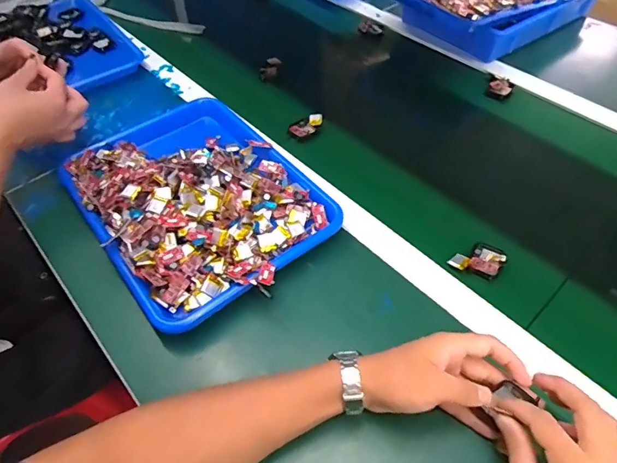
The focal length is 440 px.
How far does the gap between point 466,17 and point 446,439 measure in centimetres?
60.8

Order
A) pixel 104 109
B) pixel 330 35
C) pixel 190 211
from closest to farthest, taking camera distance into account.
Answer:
1. pixel 190 211
2. pixel 104 109
3. pixel 330 35

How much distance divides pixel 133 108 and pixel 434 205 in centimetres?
54.6

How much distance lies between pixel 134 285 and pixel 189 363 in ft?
0.328

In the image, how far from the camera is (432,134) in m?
0.759

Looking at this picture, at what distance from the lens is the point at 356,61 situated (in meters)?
1.005

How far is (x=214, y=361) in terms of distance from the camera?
1.461 feet

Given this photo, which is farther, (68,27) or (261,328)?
(68,27)

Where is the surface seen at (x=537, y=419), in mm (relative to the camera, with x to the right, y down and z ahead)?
(176, 145, 337)

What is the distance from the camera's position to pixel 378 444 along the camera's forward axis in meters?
0.390

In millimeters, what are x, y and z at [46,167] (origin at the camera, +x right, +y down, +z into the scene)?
(-366, -89, 610)

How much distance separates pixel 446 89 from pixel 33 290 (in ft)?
2.370

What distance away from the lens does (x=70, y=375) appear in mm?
622

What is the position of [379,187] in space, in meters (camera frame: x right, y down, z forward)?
(0.126, -0.079, 0.772)

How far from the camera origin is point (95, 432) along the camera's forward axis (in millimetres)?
346

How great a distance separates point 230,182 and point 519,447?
0.402 metres

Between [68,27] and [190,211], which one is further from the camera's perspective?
[68,27]

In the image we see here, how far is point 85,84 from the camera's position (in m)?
0.731

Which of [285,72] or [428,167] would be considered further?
[285,72]

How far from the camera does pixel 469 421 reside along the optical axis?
0.394 meters

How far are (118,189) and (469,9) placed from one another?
0.590 metres

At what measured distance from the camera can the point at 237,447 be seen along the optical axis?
346 millimetres

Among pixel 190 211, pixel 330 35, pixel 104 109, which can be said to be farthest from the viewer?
pixel 330 35
